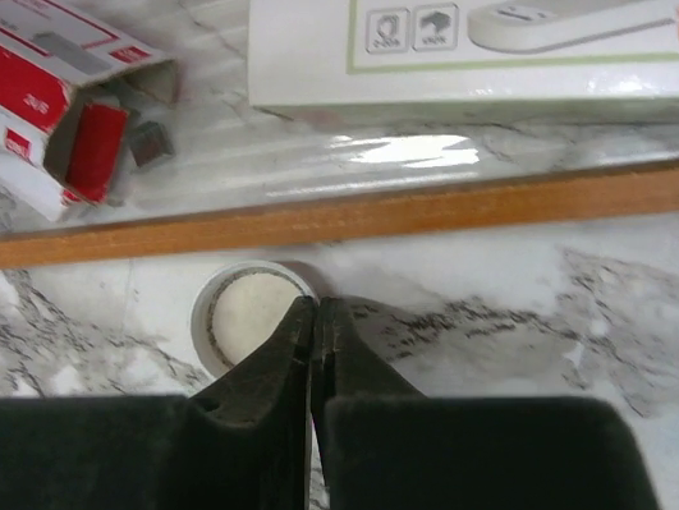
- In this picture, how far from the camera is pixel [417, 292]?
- roughly 0.147 metres
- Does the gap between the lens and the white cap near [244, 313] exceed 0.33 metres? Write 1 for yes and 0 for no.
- 0
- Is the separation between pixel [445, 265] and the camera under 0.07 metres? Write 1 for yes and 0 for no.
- 0
